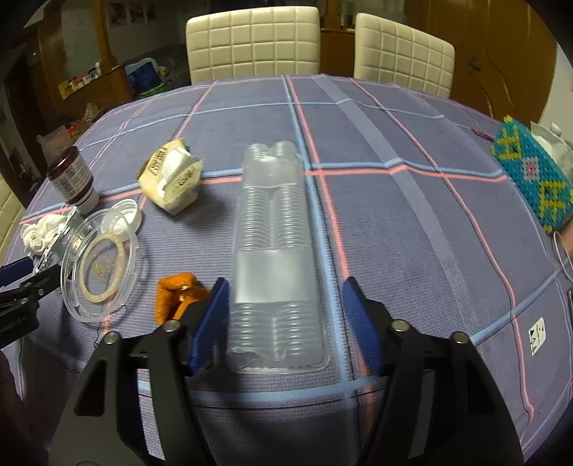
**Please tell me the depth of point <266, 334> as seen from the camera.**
About 9.3 cm.

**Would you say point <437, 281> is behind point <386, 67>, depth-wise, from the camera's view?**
Nope.

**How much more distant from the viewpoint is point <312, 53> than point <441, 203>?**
About 32.2 cm.

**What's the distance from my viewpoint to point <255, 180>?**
About 15.0 cm.

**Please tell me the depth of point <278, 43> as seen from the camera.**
About 46.7 cm.

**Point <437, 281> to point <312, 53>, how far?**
About 65.9 cm.

